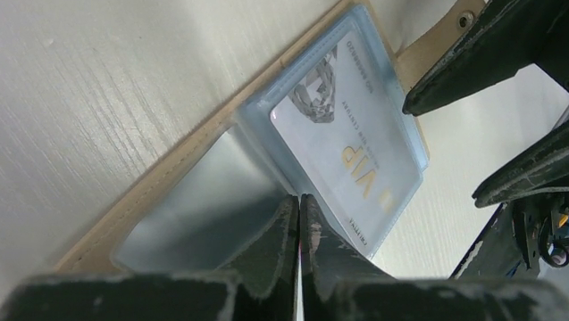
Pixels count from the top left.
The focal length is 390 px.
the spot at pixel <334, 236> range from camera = 10.0 centimetres
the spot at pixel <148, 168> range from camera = 12.1 centimetres
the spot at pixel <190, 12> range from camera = 12.3 centimetres
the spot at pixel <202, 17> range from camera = 12.5 centimetres
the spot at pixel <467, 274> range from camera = 26.8 centimetres
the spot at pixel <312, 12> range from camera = 15.4 centimetres
